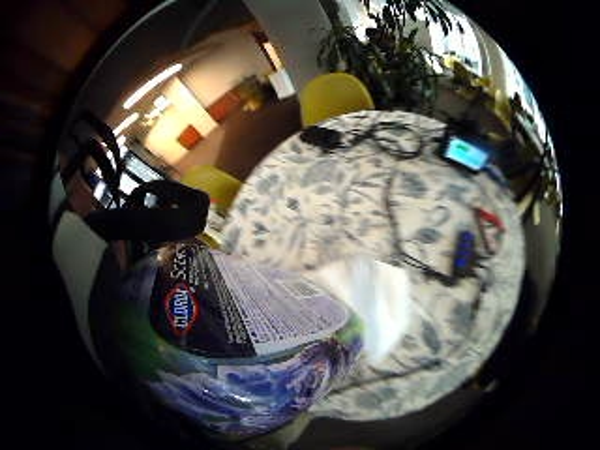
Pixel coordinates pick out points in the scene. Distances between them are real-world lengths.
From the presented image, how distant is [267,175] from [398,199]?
0.360 m

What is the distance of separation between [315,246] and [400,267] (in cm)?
16.8

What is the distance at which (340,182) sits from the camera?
13.14 inches

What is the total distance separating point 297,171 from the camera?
39.0cm

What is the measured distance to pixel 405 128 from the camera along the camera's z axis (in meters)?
0.326

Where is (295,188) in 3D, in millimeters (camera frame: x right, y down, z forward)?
(-24, -74, 365)

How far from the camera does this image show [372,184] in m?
0.303

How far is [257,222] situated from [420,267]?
0.377 metres

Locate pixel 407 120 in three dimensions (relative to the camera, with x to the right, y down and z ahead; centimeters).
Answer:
(33.7, -31.3, 33.3)

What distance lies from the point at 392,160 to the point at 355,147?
11.3 centimetres

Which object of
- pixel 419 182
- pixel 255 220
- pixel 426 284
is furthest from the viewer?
pixel 255 220

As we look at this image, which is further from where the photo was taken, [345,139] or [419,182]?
[345,139]

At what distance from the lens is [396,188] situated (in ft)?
0.910

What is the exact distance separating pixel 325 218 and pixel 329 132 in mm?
286

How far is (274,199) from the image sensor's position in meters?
0.369

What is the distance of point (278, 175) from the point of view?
0.403 m

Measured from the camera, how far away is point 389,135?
0.342 metres

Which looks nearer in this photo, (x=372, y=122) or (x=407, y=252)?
(x=407, y=252)

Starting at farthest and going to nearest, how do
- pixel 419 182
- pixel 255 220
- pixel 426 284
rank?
pixel 255 220 > pixel 419 182 > pixel 426 284

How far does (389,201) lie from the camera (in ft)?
0.893

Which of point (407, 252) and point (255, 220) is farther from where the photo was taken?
point (255, 220)

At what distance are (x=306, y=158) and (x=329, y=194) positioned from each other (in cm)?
15.0

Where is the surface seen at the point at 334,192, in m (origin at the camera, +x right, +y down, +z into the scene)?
(0.071, -0.058, 0.327)
